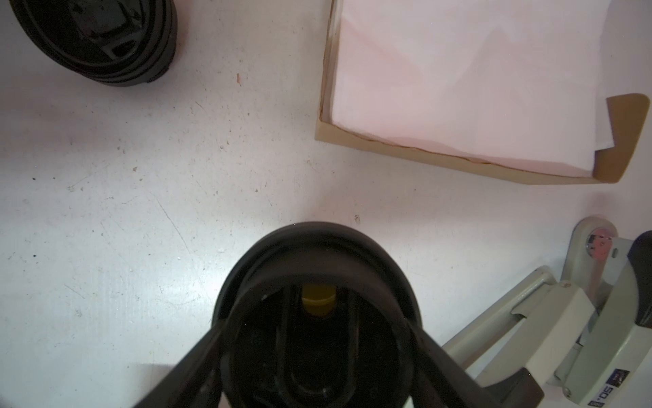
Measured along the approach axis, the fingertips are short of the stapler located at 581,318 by 2.6in.
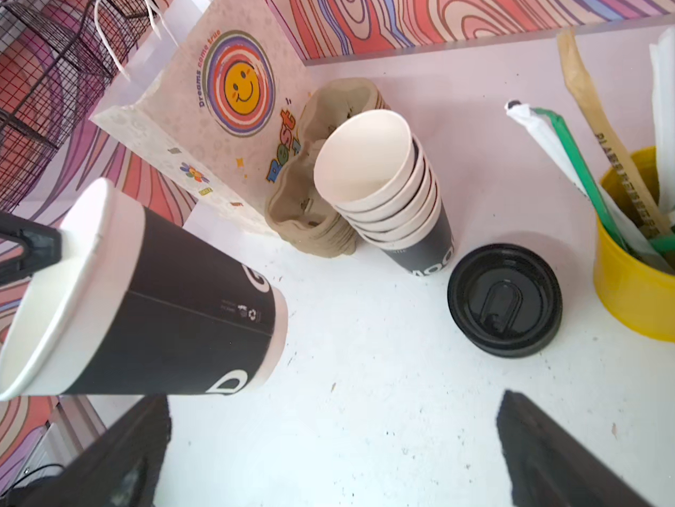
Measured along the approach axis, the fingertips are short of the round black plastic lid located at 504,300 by 7.8in.
